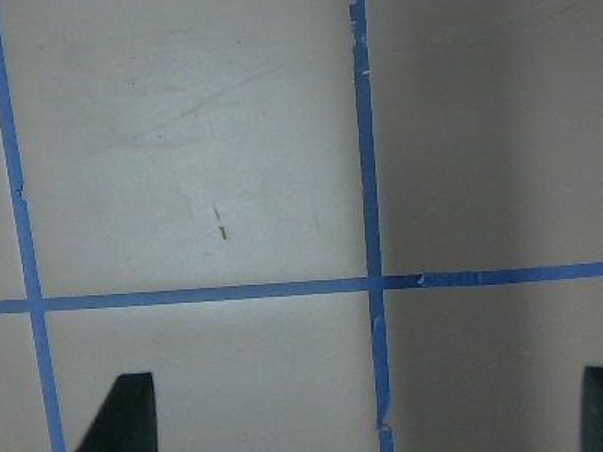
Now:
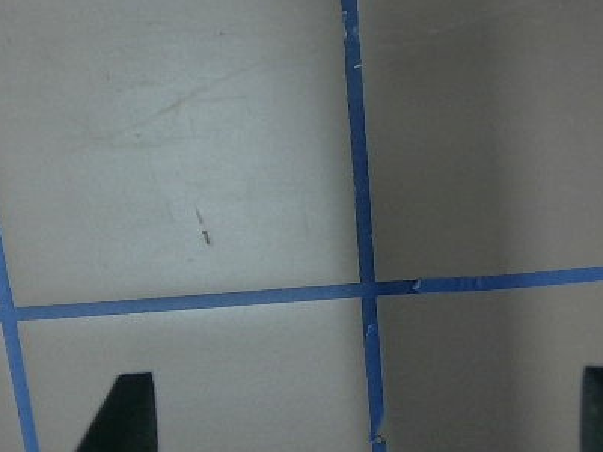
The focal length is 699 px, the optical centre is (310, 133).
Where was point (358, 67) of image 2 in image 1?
[366, 73]
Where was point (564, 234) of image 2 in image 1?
[561, 232]
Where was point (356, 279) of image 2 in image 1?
[364, 273]
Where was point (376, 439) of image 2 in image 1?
[382, 427]
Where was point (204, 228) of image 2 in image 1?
[221, 224]
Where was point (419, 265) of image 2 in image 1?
[424, 261]
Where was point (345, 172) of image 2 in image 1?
[354, 172]
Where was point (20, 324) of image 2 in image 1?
[47, 314]
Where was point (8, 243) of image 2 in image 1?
[37, 237]
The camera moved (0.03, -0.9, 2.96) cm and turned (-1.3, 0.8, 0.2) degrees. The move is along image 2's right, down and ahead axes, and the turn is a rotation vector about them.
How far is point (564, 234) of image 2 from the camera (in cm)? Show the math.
Same point in image 1: (561, 232)
Lens distortion: small
Without the rotation = (561, 232) rotated by (1.3, -0.8, -0.2) degrees = (550, 215)
Parallax in y = 215 - 234 = -19 px
Pixels from centre = 215 - 133 = 82 px
Depth = (focal length × move down - pixels from centre × move ahead) / parallax = (699 × (-0.9) - 82 × 2.96) / (-19) = (-629.1 - 242.72) / (-19) = -871.82 / (-19) = 45.9 cm
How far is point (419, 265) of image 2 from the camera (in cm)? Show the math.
Same point in image 1: (424, 261)
Lens distortion: small
Without the rotation = (424, 261) rotated by (1.3, -0.8, -0.2) degrees = (414, 244)
Parallax in y = 244 - 265 = -21 px
Pixels from centre = 244 - 133 = 111 px
Depth = (focal length × move down - pixels from centre × move ahead) / parallax = (699 × (-0.9) - 111 × 2.96) / (-21) = (-629.1 - 328.56) / (-21) = -957.66 / (-21) = 45.6 cm
